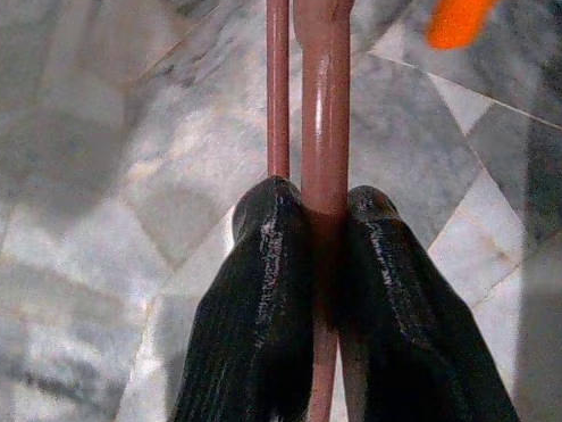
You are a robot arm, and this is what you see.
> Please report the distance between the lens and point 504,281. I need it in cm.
Looks like 81.3 centimetres.
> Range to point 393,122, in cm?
Around 88.1 centimetres.
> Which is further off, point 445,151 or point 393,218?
Point 445,151, it's more distant.
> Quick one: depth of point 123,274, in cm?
It's 77.4 centimetres away.
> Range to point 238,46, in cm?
I'd say 91.2 centimetres.
